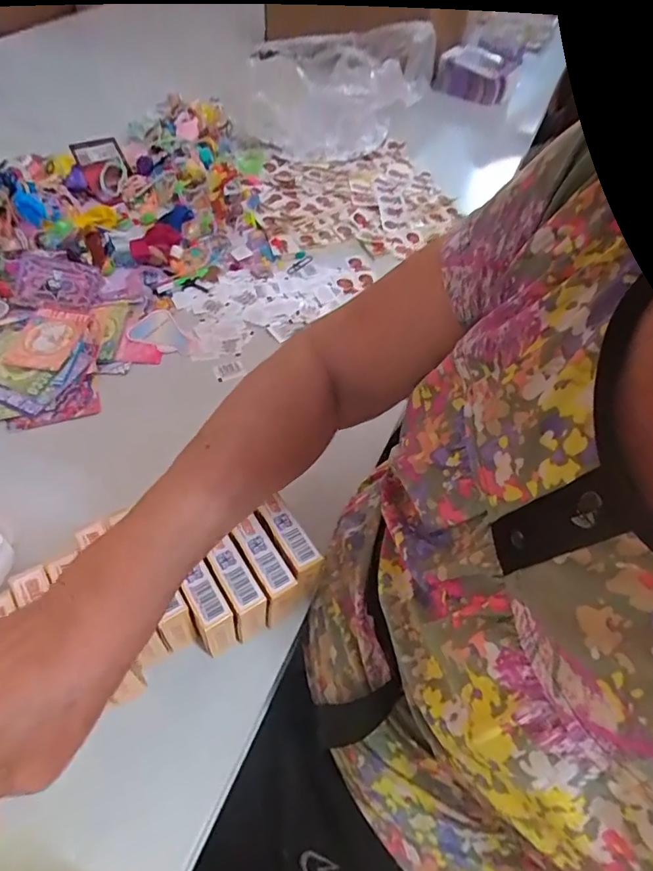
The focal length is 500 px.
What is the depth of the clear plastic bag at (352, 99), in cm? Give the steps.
Edge pixels: (248, 108), (430, 81)
Physical size ≈ 31.8 cm
Apparent size = √((430 − 248)² + (108 − 81)²) = 184 px
Depth = focal length × physical size / apparent size = 500 × 31.8 / 184 = 86.4 cm
